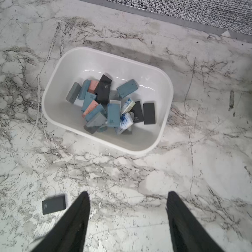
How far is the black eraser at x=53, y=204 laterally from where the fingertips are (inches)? left: 6.2 in
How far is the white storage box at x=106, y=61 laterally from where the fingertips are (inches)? left: 2.1 in
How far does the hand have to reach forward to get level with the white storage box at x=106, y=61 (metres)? 0.280 m
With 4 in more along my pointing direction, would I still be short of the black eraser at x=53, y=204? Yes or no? yes
